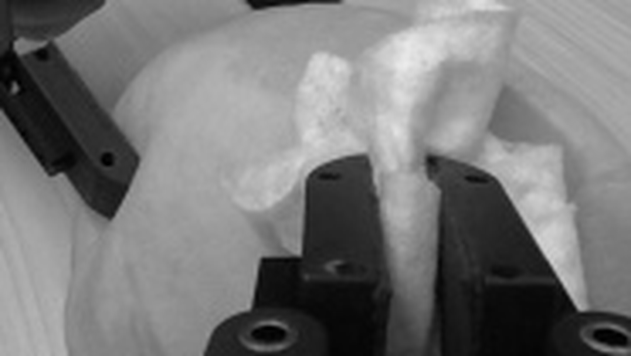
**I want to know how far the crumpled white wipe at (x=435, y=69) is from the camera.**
10.0 centimetres

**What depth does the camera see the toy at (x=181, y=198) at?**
12.0 centimetres

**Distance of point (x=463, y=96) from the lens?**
10.8 centimetres

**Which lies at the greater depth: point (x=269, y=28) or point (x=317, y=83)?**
Point (x=269, y=28)

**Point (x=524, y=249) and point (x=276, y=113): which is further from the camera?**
Point (x=276, y=113)

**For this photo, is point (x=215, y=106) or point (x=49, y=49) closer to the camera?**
Point (x=215, y=106)

